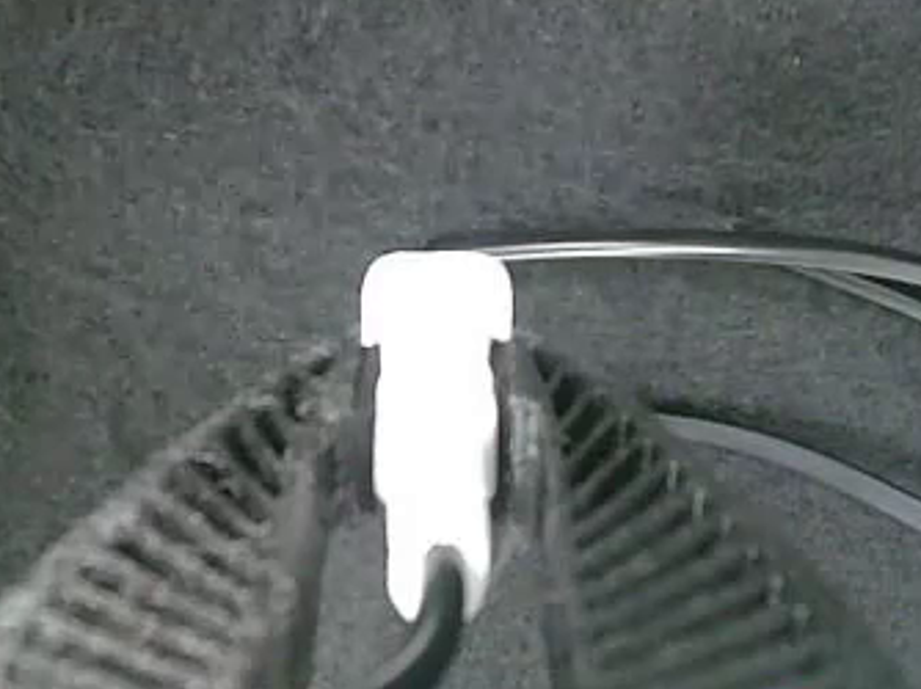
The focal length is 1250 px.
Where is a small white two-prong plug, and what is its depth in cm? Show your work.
Location: (437, 431)
Edge pixels: (437, 252), (437, 547)
Size in pixels = 547 - 252 = 295 px
Actual size ~ 3.1 cm
Depth = focal length * actual size / size in pixels = 1250 * 3.1 / 295 = 13.1 cm
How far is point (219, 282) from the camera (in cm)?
19.7
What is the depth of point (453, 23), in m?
0.183
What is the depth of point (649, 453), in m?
0.110
